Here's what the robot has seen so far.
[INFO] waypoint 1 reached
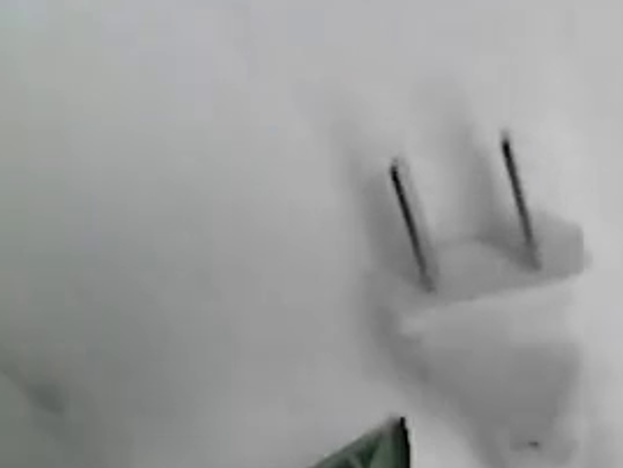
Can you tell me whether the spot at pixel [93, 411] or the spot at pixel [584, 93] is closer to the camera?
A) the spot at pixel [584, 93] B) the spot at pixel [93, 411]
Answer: A) the spot at pixel [584, 93]
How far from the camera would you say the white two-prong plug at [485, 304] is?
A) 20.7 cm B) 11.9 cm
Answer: B) 11.9 cm
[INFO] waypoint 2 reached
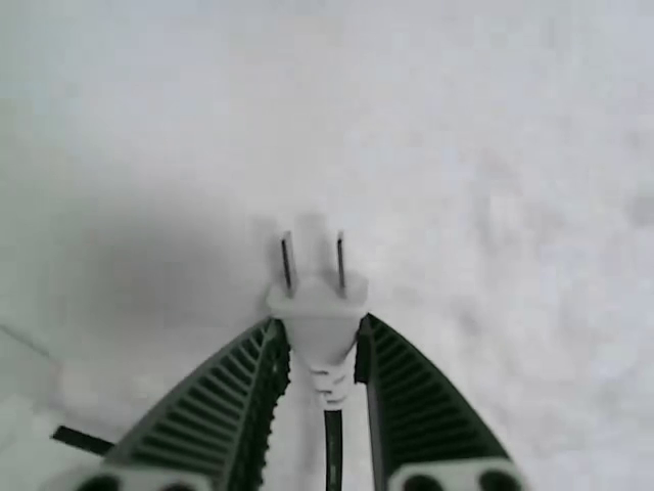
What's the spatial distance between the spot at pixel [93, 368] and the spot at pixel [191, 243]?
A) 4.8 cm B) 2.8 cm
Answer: A) 4.8 cm
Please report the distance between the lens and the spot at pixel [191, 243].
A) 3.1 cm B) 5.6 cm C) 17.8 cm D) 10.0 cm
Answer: D) 10.0 cm
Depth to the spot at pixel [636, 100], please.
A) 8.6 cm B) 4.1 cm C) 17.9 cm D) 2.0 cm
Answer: A) 8.6 cm
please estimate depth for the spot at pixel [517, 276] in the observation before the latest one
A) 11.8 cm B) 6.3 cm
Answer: A) 11.8 cm
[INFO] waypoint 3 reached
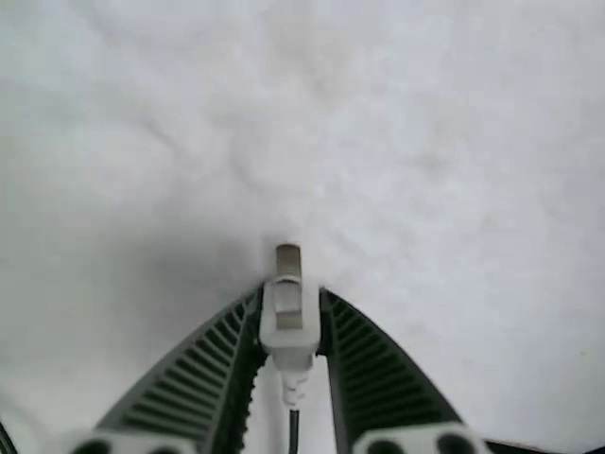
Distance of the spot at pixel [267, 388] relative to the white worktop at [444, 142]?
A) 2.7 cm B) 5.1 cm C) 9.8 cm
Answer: C) 9.8 cm
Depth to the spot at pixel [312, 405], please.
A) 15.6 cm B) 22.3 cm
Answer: A) 15.6 cm
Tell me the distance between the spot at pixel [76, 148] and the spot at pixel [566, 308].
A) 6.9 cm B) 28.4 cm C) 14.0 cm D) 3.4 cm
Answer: C) 14.0 cm
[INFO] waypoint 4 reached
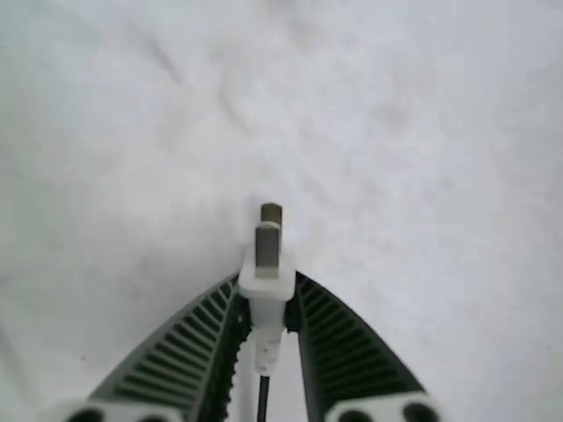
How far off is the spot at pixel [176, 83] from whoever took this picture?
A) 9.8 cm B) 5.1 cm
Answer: A) 9.8 cm
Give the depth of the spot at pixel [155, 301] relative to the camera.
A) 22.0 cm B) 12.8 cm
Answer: B) 12.8 cm
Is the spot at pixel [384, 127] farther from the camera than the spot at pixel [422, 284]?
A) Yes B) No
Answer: B) No
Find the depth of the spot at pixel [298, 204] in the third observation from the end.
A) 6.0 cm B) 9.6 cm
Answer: B) 9.6 cm
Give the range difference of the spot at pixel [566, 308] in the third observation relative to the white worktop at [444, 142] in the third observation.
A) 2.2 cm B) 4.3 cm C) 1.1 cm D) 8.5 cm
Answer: B) 4.3 cm
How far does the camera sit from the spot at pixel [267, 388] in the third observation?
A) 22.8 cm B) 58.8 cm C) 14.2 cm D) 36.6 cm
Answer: C) 14.2 cm
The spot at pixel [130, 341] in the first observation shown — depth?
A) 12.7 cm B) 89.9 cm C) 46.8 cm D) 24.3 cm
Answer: A) 12.7 cm
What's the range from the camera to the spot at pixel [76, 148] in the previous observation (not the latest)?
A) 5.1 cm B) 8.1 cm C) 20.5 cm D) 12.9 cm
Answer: B) 8.1 cm
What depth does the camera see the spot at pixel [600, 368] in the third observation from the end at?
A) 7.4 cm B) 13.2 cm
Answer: B) 13.2 cm
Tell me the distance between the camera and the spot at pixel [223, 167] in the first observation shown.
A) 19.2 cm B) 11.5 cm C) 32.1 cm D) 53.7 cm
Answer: B) 11.5 cm
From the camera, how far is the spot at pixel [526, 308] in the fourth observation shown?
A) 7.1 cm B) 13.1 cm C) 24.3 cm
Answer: B) 13.1 cm
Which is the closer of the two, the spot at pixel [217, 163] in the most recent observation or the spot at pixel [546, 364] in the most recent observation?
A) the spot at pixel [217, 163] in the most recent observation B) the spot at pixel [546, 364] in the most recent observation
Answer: A) the spot at pixel [217, 163] in the most recent observation
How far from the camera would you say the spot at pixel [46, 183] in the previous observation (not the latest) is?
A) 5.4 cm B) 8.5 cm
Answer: B) 8.5 cm
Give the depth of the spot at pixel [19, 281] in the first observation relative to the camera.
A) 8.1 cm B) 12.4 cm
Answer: B) 12.4 cm
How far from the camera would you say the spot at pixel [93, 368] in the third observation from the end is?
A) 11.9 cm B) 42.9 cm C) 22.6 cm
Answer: A) 11.9 cm
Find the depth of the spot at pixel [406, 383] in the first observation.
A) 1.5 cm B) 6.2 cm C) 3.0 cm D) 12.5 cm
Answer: D) 12.5 cm
